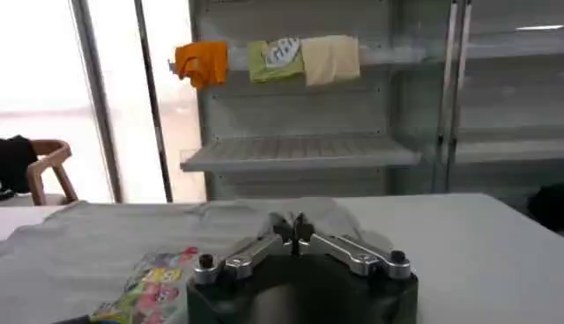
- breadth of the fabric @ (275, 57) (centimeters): 18.2
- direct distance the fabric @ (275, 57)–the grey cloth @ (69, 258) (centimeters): 82.5
